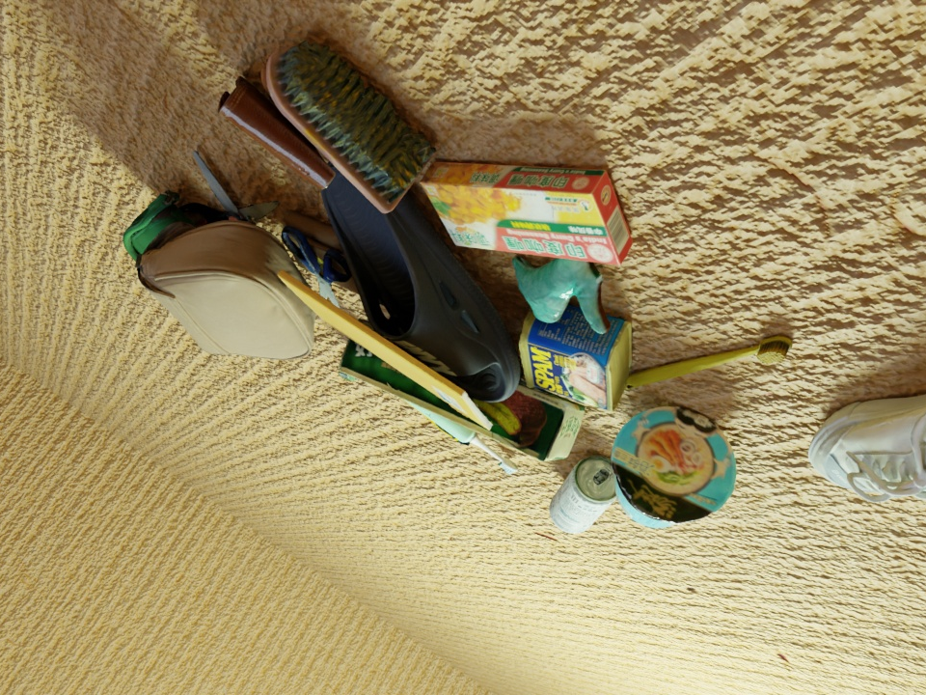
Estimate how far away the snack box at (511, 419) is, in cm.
92.2
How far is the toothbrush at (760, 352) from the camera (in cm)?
74.7
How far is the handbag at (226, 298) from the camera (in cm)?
91.7
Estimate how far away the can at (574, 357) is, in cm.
79.3
